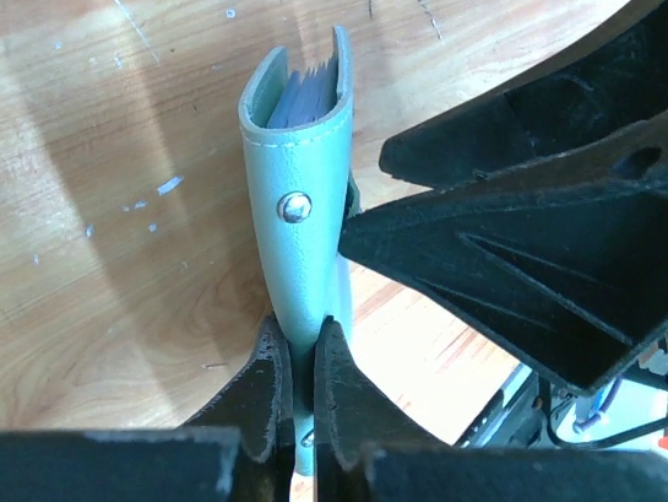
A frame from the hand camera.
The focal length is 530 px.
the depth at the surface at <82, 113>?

131 millimeters

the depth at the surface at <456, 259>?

144 millimeters

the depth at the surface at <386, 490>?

32 millimeters

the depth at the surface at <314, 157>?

99 millimeters

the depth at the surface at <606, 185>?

110 millimeters

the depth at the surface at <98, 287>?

141 millimeters

